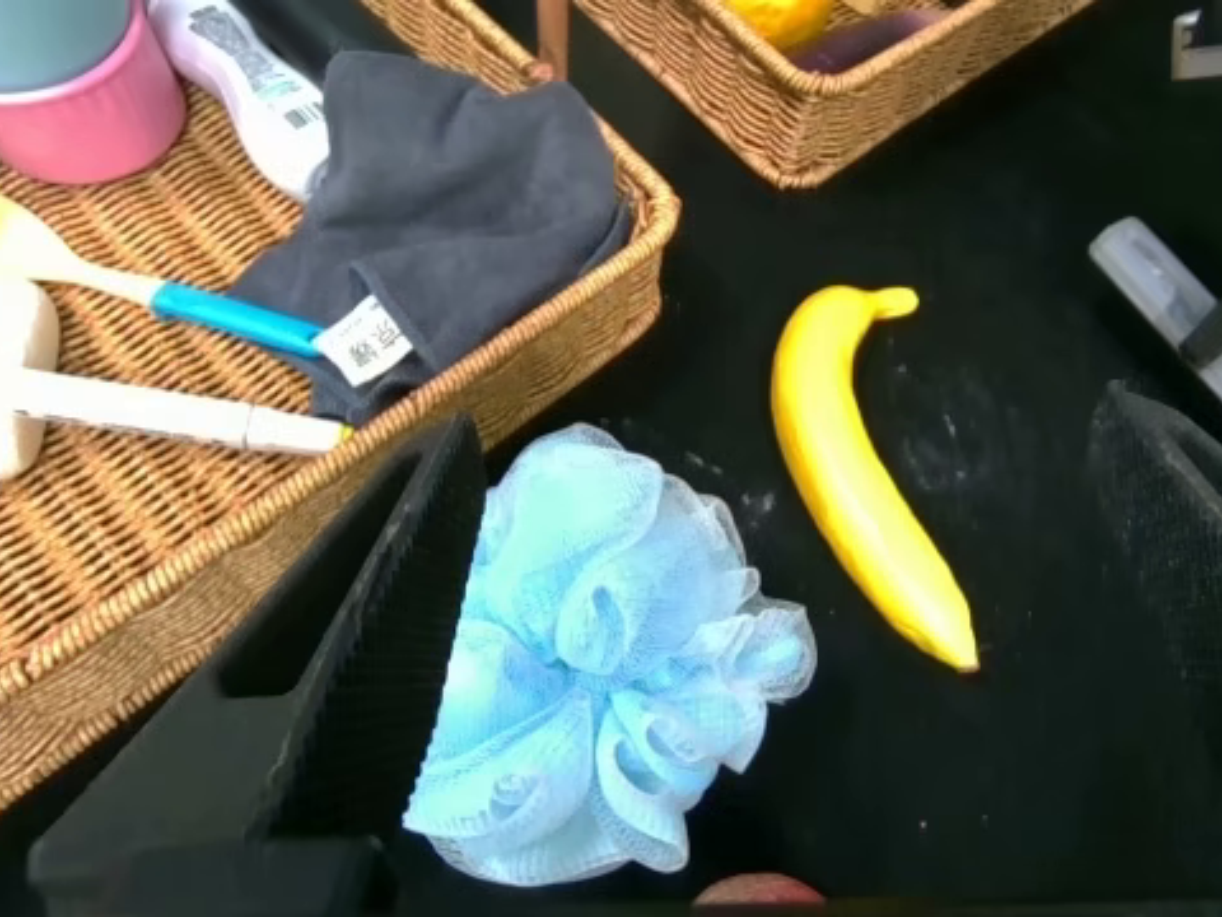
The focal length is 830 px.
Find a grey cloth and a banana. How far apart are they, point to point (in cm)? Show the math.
Grey cloth: pixel (467, 212), depth: about 33.8 cm
Banana: pixel (879, 543), depth: about 33.3 cm
Gap in the image plane: about 21.7 cm
Depth gap = 33.8 - 33.3 = 0.5 cm
Distance = sqrt(gap in the image plane^2 + depth gap^2) = sqrt(21.7^2 + 0.5^2) = 21.7 cm
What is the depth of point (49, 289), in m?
0.34
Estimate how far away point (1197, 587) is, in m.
0.09
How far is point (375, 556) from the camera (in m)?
0.09
